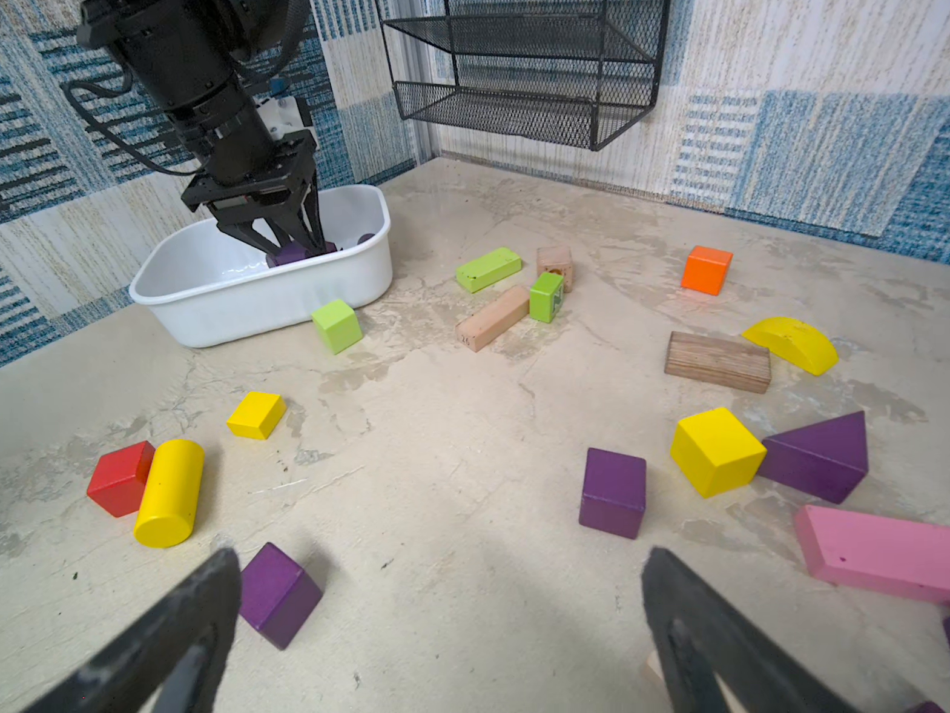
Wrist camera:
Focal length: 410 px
Would shifting the gripper to the right, as the camera sees it, shrink its sideways misalignment with the purple bar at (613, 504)?
yes
Hand placement for shoving the purple bar toward the gripper: right or left side of it, from the camera's view?
right
Judged from the camera's view, is the sentence 'the block at (912, 560) is not on the gripper's left' false or true?
true
As the camera sees it, on which side, left or right, is the yellow cube at (718, 454) free to be touched without a sideways swipe also catching the block at (912, 560)?
left
